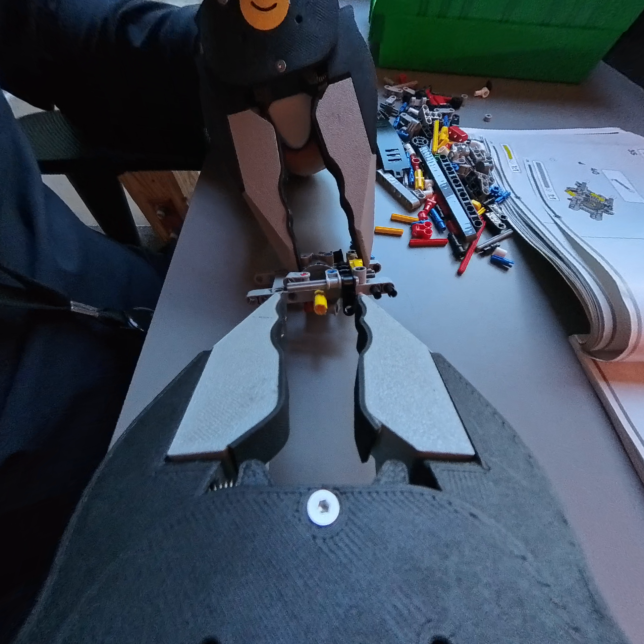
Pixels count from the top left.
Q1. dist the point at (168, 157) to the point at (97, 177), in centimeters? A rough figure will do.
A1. 12

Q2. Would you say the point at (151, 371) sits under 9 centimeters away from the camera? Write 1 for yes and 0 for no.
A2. 0

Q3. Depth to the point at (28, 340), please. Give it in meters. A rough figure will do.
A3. 0.15

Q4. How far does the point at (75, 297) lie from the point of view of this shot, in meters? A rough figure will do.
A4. 0.18

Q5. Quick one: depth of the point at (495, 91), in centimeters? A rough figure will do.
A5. 34

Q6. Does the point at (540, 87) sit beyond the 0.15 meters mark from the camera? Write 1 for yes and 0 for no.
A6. 1

